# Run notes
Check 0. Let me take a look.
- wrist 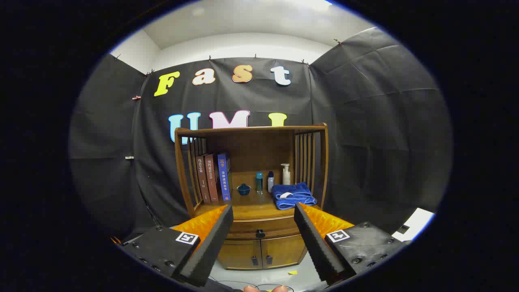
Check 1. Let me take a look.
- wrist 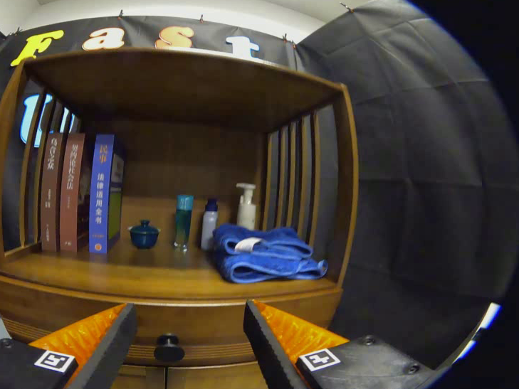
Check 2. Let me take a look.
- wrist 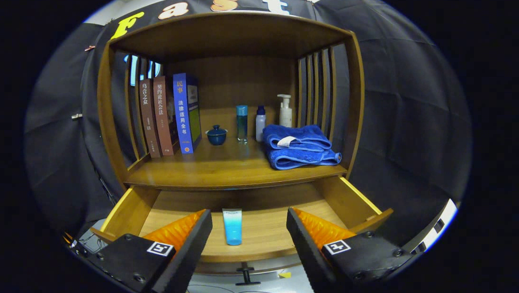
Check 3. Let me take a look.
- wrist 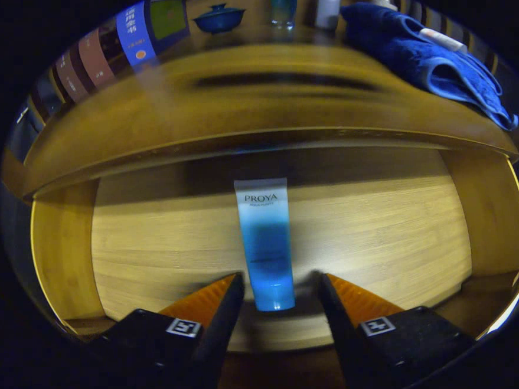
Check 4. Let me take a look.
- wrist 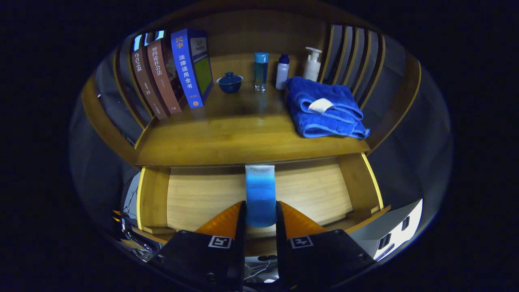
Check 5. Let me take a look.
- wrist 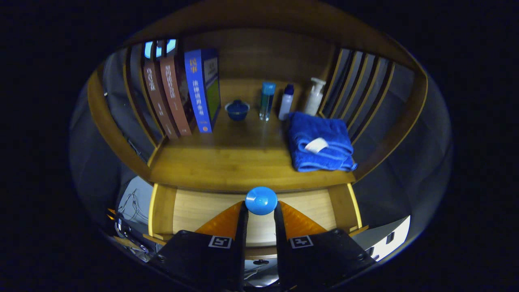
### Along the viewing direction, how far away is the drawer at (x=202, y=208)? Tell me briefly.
30.9 centimeters or so.

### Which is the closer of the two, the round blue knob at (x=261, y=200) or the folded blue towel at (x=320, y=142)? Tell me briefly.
That would be the round blue knob.

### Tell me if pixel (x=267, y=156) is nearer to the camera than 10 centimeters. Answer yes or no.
No.

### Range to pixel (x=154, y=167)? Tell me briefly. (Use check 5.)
The depth is 25.2 centimeters.

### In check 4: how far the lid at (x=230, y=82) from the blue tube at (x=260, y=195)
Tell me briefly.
31.4 centimeters

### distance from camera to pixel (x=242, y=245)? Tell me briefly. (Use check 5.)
Approximately 6.0 centimeters.

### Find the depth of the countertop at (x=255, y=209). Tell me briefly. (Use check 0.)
Its depth is about 53.1 centimeters.

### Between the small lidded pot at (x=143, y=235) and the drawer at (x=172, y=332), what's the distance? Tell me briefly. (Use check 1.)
roughly 27.1 centimeters

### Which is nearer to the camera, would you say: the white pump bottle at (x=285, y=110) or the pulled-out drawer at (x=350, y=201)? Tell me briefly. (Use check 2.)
The closer one is the pulled-out drawer.

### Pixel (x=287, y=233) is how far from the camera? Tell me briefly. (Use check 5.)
I'd estimate 7.4 centimeters.

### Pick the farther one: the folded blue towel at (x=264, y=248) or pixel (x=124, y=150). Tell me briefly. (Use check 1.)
Probably pixel (x=124, y=150).

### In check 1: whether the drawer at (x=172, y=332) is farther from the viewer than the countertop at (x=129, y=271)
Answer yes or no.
No.

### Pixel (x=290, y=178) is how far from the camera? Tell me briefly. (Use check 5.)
It's roughly 28.1 centimeters from the lens.

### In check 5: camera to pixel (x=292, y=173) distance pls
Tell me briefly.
29.1 centimeters.

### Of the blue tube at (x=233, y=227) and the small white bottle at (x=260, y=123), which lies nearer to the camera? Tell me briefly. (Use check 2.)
The blue tube is in front.

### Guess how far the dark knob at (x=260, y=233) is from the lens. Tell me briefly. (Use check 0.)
42.1 centimeters, roughly.

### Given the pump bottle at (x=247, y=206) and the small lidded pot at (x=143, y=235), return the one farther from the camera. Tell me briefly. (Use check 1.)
The pump bottle.

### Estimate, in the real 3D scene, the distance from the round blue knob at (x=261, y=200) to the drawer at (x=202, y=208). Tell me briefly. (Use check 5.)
It's about 26.7 centimeters.

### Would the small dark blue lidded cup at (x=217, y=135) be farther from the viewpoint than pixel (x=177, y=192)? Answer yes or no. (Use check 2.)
Yes.

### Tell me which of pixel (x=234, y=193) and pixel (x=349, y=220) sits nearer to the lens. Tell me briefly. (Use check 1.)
Pixel (x=349, y=220) is closer to the camera.

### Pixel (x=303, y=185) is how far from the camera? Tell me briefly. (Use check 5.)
It's about 27.0 centimeters away.

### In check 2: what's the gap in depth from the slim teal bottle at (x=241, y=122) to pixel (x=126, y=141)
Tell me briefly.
Roughly 28.2 centimeters farther from the camera.

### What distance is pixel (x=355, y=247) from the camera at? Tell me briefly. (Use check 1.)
Around 90.1 centimeters.

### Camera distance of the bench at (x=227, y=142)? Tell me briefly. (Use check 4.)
About 23.4 centimeters from the camera.

